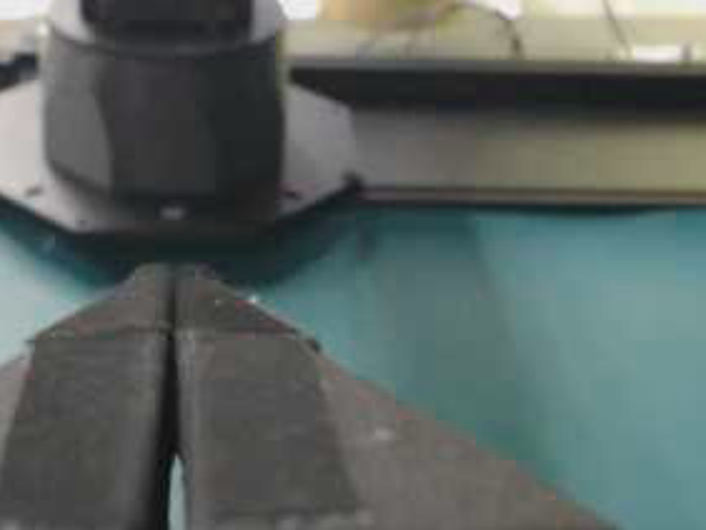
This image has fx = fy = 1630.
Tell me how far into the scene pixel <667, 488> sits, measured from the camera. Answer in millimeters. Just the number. 481
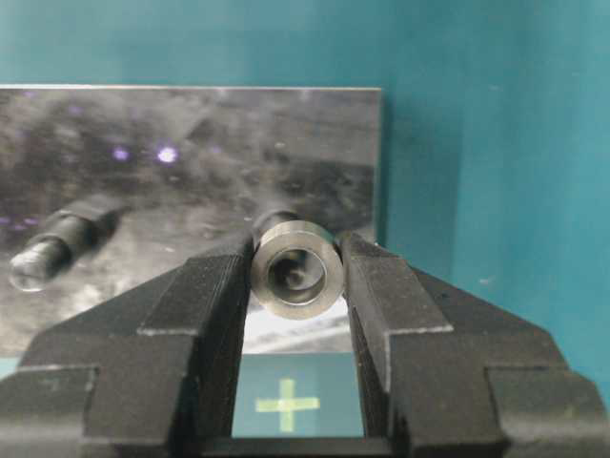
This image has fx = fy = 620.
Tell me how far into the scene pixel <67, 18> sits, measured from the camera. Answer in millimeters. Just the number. 222
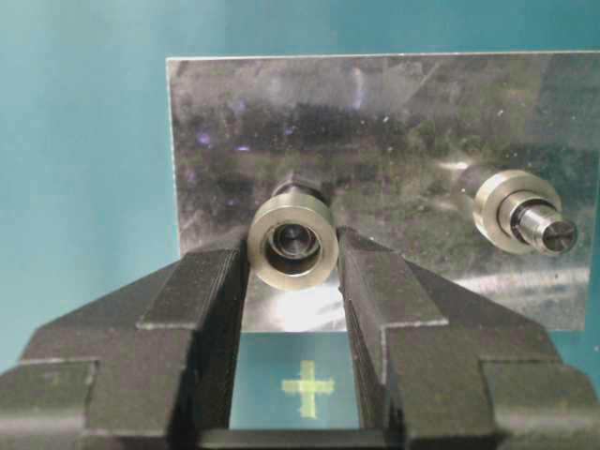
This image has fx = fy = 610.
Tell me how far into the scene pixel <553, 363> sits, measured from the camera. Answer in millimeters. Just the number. 81
